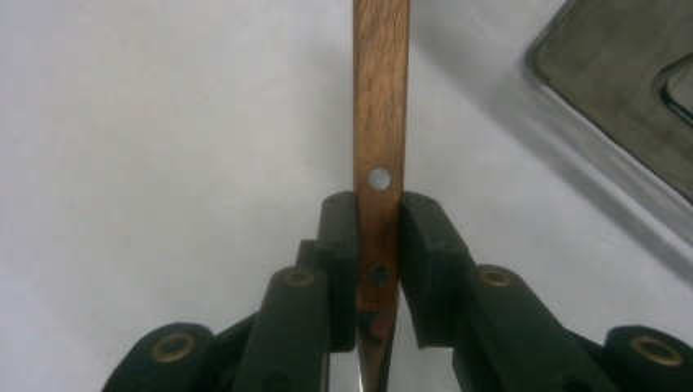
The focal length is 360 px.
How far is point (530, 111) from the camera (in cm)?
14.0
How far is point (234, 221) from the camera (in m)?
0.141
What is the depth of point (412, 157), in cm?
14.0
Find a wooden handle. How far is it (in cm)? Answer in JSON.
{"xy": [376, 84], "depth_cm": 8.2}
